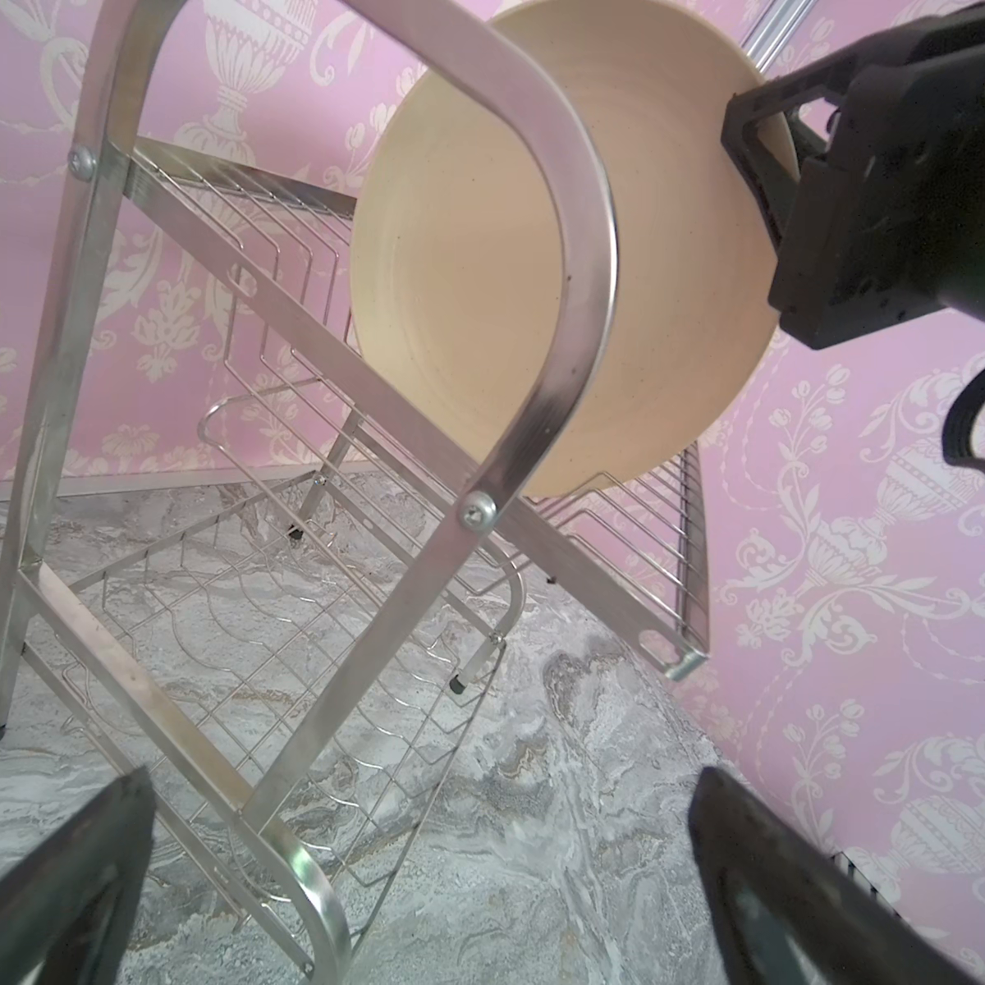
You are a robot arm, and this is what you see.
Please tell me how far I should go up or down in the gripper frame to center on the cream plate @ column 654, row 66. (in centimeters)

up by 12.8

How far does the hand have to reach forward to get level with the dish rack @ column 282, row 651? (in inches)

12.3

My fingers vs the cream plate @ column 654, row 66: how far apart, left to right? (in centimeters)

right by 9.4

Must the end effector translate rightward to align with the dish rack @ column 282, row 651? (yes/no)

No.

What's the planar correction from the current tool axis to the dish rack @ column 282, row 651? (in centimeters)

left by 12.3 / down by 25.7

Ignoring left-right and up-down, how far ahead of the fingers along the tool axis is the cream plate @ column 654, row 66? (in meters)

0.208

